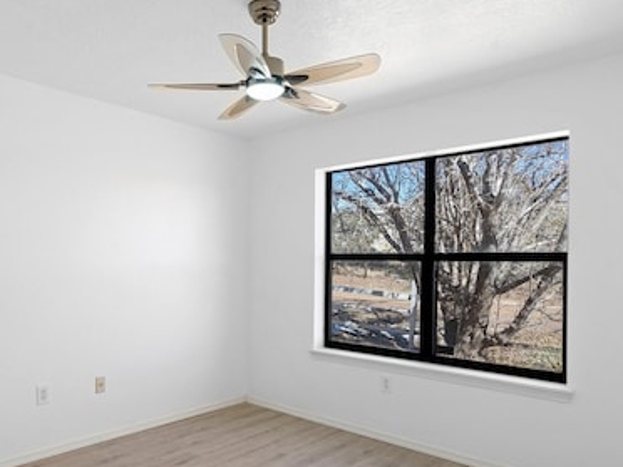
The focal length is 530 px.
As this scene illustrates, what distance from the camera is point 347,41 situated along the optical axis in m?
2.86

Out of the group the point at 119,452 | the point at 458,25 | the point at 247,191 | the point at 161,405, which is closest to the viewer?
the point at 458,25

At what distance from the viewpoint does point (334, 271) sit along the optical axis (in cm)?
455

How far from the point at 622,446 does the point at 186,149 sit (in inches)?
138

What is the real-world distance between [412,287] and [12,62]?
308 centimetres

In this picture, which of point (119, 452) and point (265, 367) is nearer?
point (119, 452)

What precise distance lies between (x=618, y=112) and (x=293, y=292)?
2.54 meters

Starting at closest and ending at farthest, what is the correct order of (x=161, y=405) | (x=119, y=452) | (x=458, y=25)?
(x=458, y=25) < (x=119, y=452) < (x=161, y=405)

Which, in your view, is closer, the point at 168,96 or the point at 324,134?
the point at 168,96

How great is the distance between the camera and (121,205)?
381 centimetres

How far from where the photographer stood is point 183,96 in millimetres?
3637

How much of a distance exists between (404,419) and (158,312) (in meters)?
2.00

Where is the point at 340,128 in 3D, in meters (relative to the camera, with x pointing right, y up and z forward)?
(0.21, 0.82, 4.32)

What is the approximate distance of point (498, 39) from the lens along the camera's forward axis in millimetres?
2928

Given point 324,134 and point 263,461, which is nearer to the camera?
point 263,461

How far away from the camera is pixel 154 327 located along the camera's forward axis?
4009mm

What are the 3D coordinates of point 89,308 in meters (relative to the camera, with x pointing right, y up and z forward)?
(-1.57, -0.53, 3.55)

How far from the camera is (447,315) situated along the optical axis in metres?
3.94

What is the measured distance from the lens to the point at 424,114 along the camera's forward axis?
153 inches

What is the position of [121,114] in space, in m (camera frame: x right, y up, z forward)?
(-1.41, 0.88, 3.84)

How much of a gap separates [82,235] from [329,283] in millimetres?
2044

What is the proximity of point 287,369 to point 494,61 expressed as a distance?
9.18 feet

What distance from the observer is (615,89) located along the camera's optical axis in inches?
125
